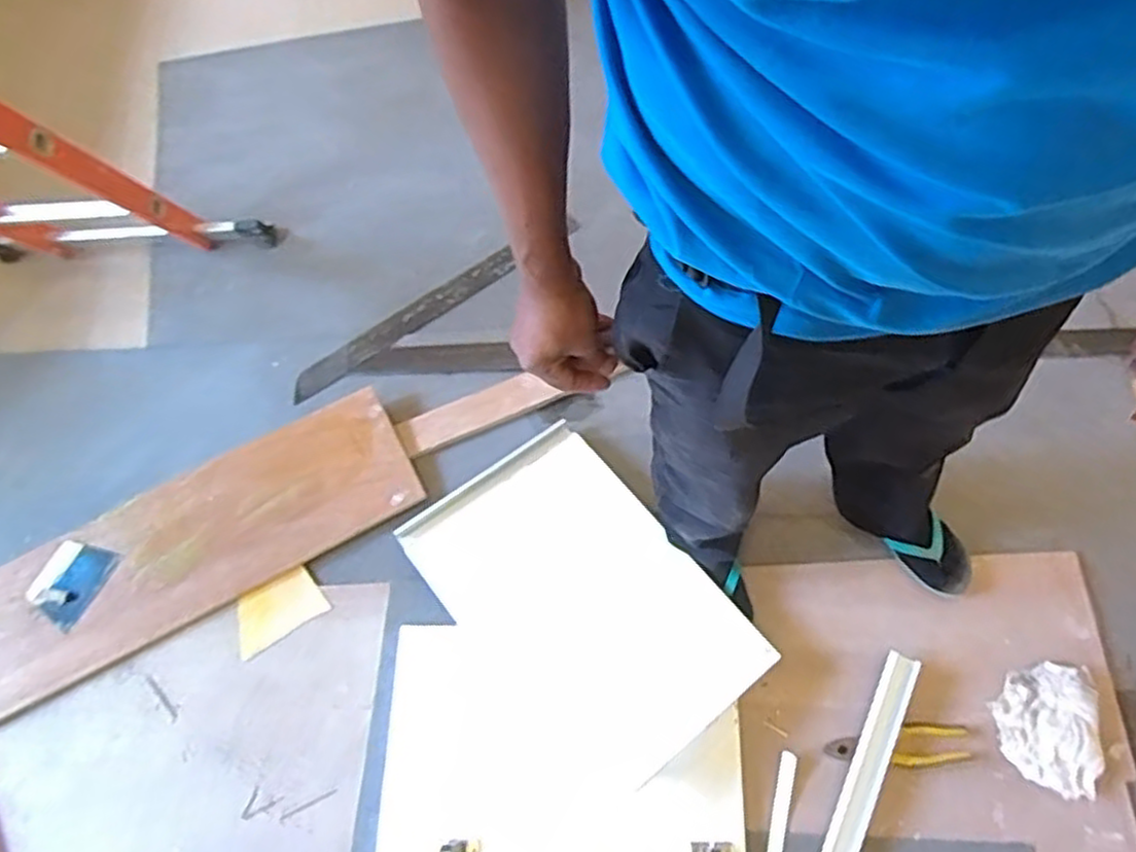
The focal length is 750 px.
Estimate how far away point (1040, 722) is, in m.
1.108
